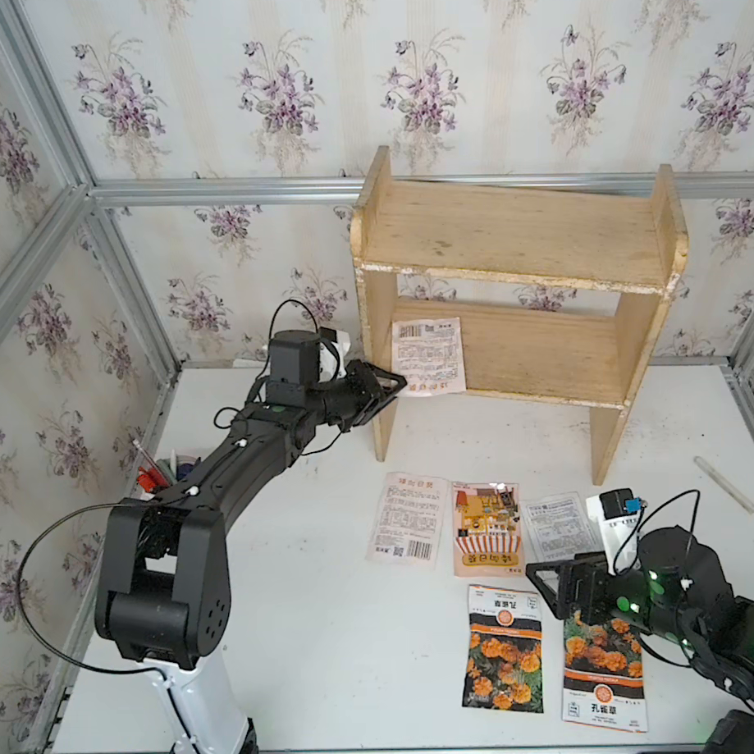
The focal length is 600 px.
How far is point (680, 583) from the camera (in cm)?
54.1
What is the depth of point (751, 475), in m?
1.070
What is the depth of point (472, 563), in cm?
94.9
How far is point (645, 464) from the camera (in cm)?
108.4
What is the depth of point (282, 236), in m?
1.054
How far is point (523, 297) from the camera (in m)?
1.169
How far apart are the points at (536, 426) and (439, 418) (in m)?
0.184
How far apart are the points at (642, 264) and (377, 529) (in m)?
0.569
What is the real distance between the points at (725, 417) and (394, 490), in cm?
65.8
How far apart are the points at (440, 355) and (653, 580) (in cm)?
48.9
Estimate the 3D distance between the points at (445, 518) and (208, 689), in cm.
49.6
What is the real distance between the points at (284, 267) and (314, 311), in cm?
10.9
